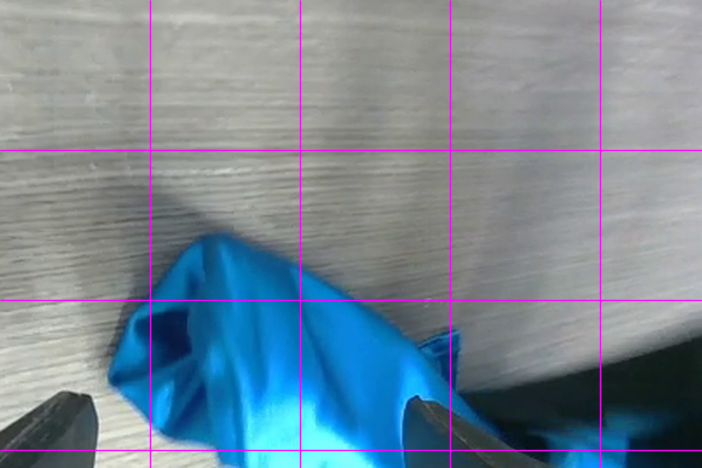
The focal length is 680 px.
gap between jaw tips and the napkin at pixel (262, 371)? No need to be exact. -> About 2 cm.
